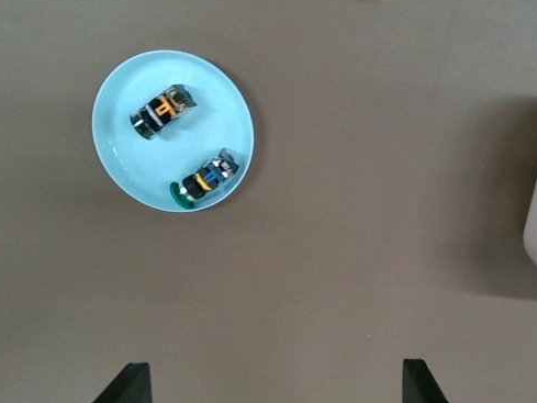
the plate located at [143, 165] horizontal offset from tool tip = left 19cm
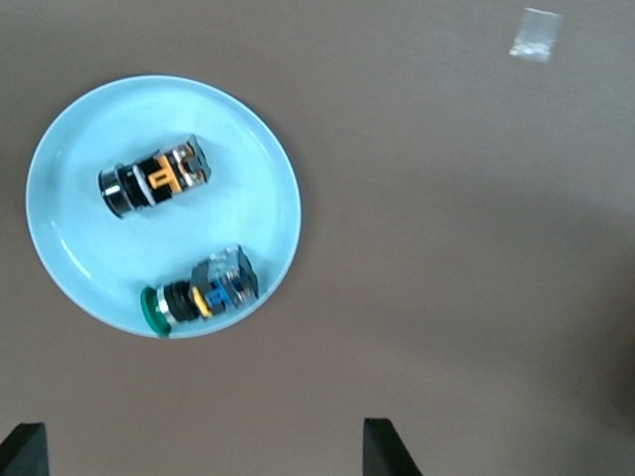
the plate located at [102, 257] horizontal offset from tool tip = left 9cm
